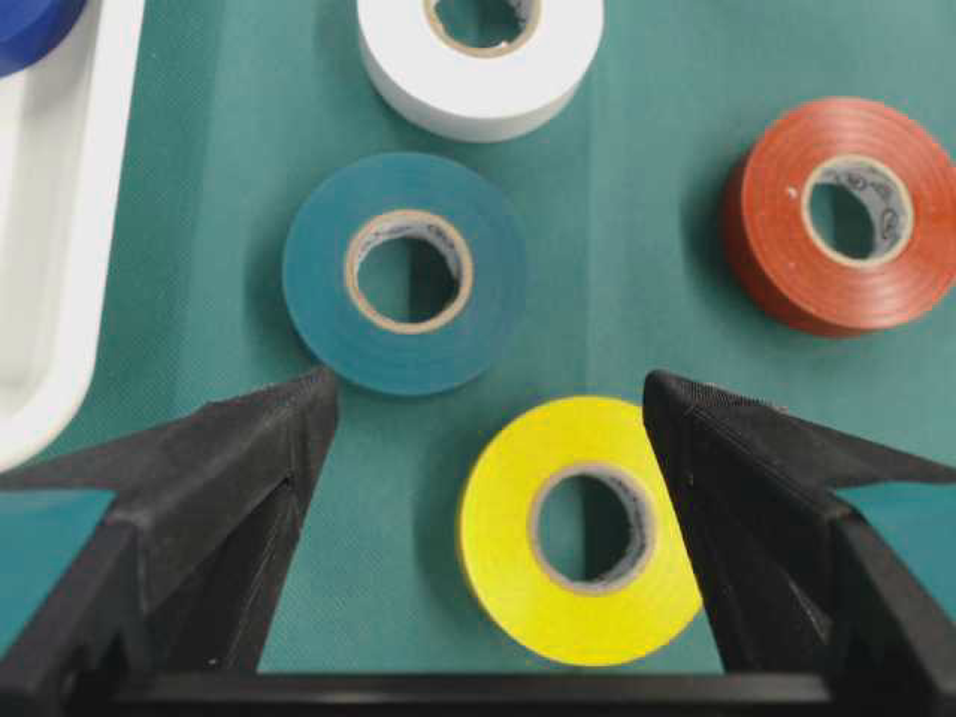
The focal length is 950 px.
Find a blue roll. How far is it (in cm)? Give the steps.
Position in the image: (380, 200)
Edge pixels: (284, 274), (525, 274)
Size in the image = 525 - 284 = 241 px
Real size ≈ 6.9 cm
Depth = focal length · real size / size in the image = 950 · 6.9 / 241 = 27.2 cm
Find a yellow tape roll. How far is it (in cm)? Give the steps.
Position in the image: (616, 619)
Edge pixels: (527, 413), (610, 663)
Size in the image = √((610 - 527)² + (663 - 413)²) = 263 px
Real size ≈ 7.1 cm
Depth = focal length · real size / size in the image = 950 · 7.1 / 263 = 25.6 cm
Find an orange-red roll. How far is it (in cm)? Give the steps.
Position in the image: (861, 145)
Edge pixels: (840, 99), (840, 336)
Size in the image = 336 - 99 = 237 px
Real size ≈ 7.5 cm
Depth = focal length · real size / size in the image = 950 · 7.5 / 237 = 30.1 cm
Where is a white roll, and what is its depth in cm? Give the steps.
Position in the image: (466, 93)
Edge pixels: (368, 70), (586, 70)
Size in the image = 586 - 368 = 218 px
Real size ≈ 6.6 cm
Depth = focal length · real size / size in the image = 950 · 6.6 / 218 = 28.8 cm
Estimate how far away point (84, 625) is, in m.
0.089
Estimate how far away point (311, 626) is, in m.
0.269
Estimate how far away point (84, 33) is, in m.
0.290
